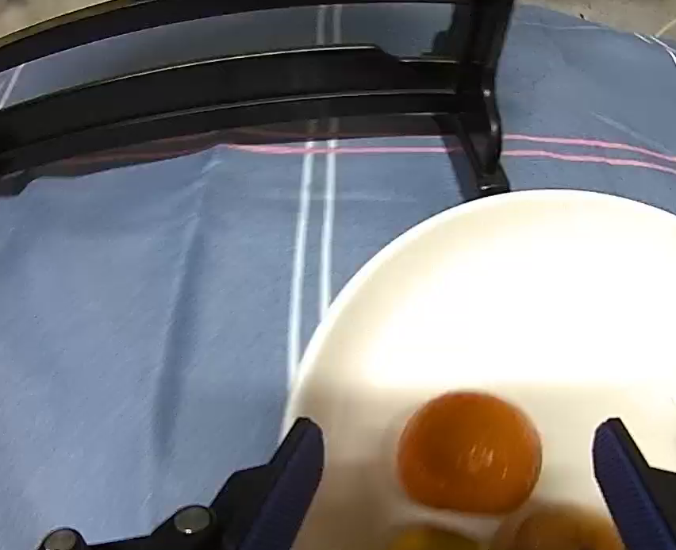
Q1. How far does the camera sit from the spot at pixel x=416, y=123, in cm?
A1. about 29.5 cm

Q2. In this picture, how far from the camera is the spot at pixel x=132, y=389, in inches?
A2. about 7.5 in

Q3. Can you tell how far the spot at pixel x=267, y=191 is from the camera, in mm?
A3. about 261 mm

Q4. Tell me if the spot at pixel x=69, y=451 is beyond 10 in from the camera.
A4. no

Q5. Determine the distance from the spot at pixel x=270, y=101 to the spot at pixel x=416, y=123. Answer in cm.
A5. about 9.6 cm

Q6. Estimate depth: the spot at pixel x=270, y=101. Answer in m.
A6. about 0.252 m

